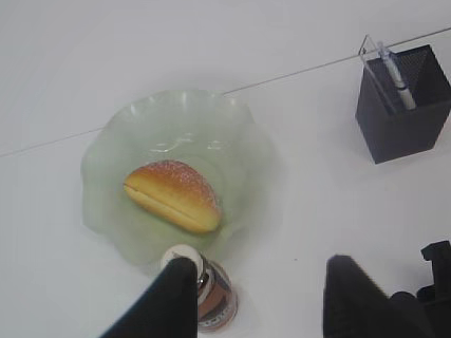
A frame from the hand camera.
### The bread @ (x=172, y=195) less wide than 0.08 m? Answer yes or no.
yes

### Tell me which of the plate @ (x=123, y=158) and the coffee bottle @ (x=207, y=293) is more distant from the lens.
The plate is further away.

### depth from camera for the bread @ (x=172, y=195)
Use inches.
The depth is 21.6 in.

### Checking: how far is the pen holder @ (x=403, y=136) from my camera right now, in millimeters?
The camera is 564 mm from the pen holder @ (x=403, y=136).

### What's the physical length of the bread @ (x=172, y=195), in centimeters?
Roughly 10.9 cm.

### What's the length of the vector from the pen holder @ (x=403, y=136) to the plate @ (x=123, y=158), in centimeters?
The distance is about 32.1 cm.

